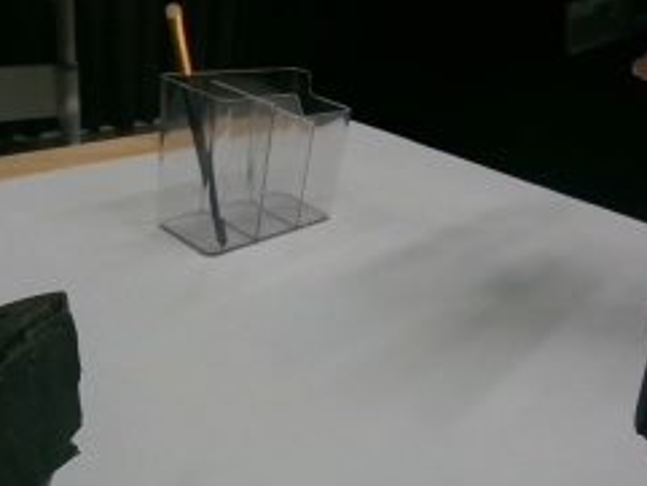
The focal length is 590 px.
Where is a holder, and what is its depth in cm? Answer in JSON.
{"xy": [256, 157], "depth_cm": 36.9}
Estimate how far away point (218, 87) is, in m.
0.391
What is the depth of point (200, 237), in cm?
39.1
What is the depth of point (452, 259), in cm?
43.7
